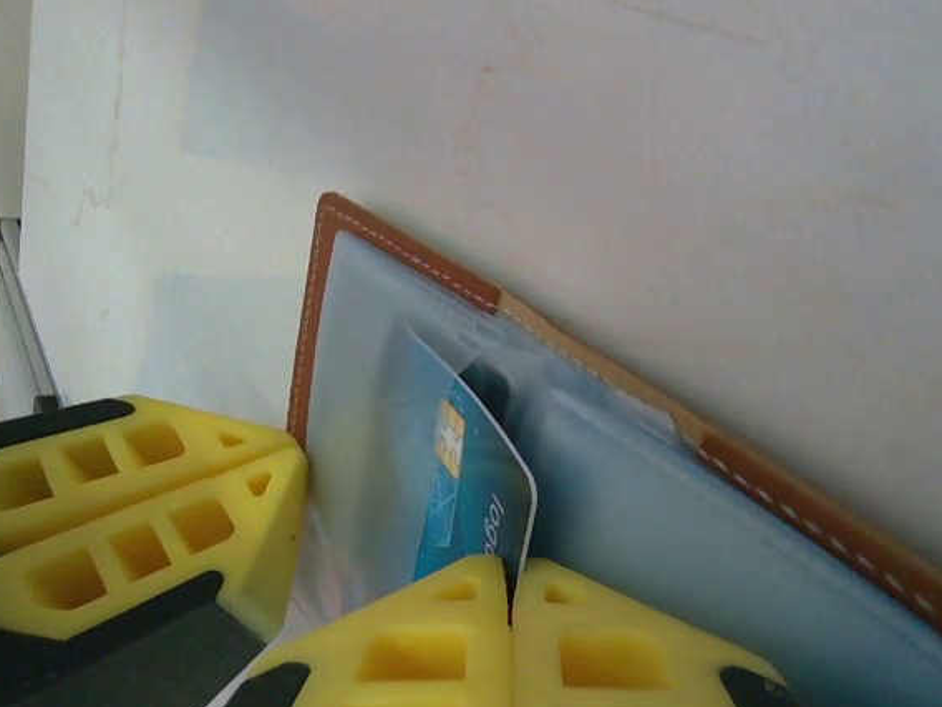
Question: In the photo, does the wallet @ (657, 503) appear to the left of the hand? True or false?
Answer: false

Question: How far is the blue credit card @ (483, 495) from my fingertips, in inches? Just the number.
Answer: 0.6

